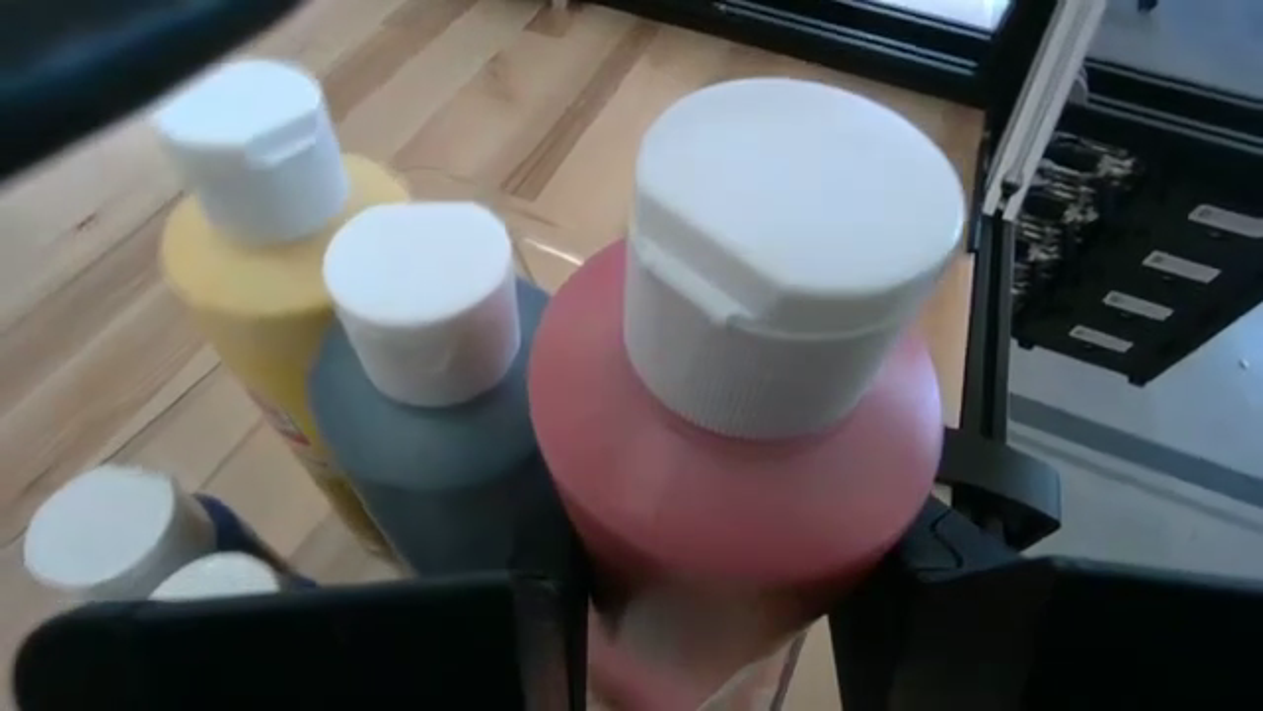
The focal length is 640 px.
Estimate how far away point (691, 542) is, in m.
0.065
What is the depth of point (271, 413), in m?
0.149
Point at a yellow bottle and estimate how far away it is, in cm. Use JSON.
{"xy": [279, 188], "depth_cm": 11.1}
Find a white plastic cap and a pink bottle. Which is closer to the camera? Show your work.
White plastic cap: pixel (243, 125), depth ≈ 10.7 cm
Pink bottle: pixel (735, 386), depth ≈ 5.8 cm
Compare the depths: 5.8 < 10.7
Answer: pink bottle
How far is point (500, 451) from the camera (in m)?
0.107
